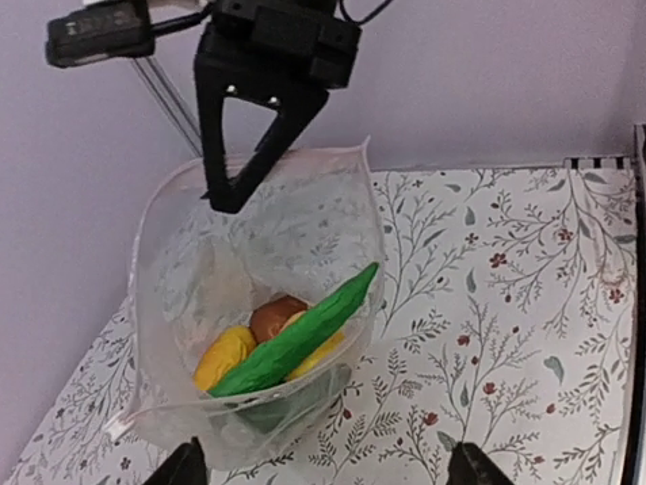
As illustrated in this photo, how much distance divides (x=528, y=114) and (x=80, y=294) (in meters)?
0.711

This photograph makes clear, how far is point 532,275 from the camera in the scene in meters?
0.419

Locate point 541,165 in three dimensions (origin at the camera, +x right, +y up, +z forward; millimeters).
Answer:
(277, 96, 536)

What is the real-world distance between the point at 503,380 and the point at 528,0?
0.398 meters

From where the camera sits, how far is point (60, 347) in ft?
2.082

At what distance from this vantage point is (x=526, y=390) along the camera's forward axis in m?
0.345

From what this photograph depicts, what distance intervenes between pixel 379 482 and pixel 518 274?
0.776 feet

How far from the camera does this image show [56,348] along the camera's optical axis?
2.064 ft

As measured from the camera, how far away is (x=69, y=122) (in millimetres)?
644

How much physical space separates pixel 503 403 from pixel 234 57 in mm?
325

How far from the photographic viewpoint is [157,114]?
2.580 ft

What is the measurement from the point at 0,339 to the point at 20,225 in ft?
0.562

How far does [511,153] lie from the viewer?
595 mm

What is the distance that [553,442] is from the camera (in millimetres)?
304

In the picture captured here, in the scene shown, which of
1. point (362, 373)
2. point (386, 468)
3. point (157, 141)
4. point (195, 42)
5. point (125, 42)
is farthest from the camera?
point (157, 141)

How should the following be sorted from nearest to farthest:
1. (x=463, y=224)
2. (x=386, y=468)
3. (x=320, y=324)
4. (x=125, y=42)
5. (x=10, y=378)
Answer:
(x=125, y=42) → (x=320, y=324) → (x=386, y=468) → (x=463, y=224) → (x=10, y=378)

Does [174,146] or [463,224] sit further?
[174,146]

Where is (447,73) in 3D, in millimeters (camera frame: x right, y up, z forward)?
(159, 215, 549)

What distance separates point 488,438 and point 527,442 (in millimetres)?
33

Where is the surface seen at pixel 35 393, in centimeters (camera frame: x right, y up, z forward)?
(-44.3, -23.5, 59.5)

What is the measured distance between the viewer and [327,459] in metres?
0.381

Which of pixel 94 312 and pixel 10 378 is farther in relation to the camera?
pixel 94 312

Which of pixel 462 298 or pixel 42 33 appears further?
pixel 42 33
